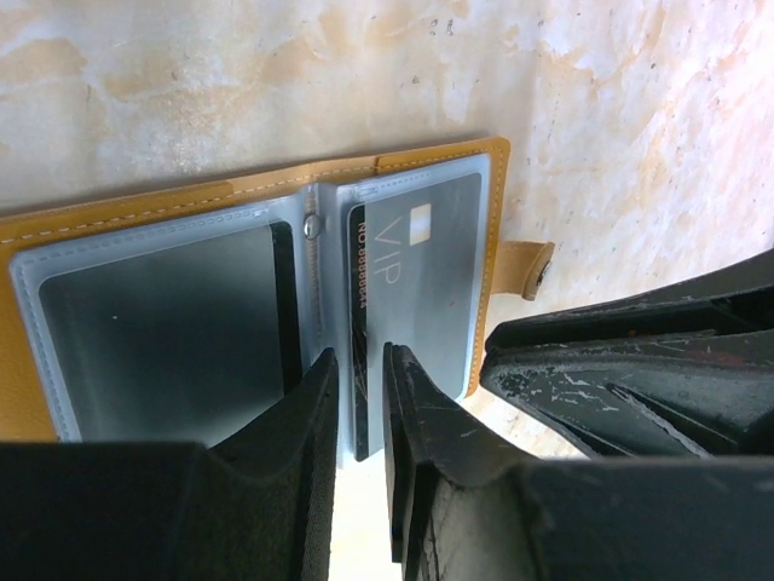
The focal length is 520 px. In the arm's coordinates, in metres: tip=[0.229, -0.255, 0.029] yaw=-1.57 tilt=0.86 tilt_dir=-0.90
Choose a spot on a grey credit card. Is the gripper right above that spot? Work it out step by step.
Grey credit card: pixel (414, 230)
Spot straight below the gripper: (363, 355)
Offset right in the image ≈ 0.018 m
Offset up in the image ≈ 0.034 m
Image right, in the arm's axes = (cos(yaw), sin(yaw)) = (cos(-1.57), sin(-1.57)) = (0.001, -1.000)
Image up, in the arm's axes = (-sin(yaw), cos(yaw)) = (1.000, 0.001)
Move = offset right × image right + offset up × image up = 0.018 × (0.001, -1.000) + 0.034 × (1.000, 0.001) = (0.034, -0.018) m
New position = tip + move = (0.229, -0.255) + (0.034, -0.018) = (0.263, -0.273) m
Distance to move = √(0.034² + (-0.018)²) = 0.038 m
Lined up (within 0.02 m)? 0.038 ≥ 0.02, so no
